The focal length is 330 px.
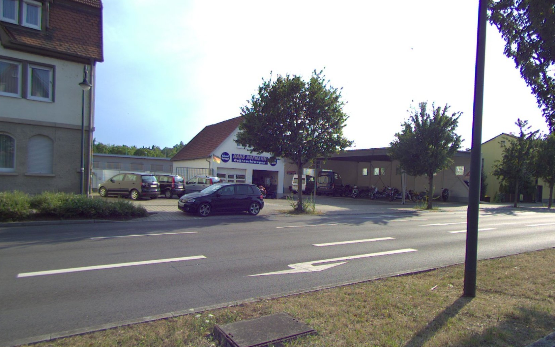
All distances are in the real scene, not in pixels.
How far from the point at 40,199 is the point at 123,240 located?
5.82m

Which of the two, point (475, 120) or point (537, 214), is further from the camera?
point (537, 214)

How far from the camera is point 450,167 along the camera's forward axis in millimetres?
38720

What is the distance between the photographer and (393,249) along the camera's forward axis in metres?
7.90

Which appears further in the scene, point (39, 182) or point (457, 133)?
point (457, 133)

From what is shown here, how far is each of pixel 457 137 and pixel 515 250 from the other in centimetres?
2075

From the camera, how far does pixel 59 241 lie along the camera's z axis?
7990 mm

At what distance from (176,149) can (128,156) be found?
49.4 feet

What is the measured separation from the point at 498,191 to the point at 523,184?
7.70 metres

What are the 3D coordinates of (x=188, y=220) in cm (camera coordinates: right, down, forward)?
(-351, 177, 1288)

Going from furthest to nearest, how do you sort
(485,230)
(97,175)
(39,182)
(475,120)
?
(97,175) → (39,182) → (485,230) → (475,120)

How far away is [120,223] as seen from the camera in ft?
37.5

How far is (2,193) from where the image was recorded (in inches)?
430

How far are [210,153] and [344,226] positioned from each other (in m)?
19.6

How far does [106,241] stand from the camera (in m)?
8.08

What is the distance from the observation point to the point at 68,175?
1462 cm

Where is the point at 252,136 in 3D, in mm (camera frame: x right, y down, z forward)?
(-1265, -1797, 16810)

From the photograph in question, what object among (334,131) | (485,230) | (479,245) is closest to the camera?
(479,245)

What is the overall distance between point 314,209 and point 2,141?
14818 mm

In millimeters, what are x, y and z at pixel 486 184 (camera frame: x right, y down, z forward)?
(30294, 1660, 49417)

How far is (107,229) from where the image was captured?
9882mm

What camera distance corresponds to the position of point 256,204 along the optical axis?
16263 mm

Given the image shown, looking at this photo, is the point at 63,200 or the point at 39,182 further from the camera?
the point at 39,182
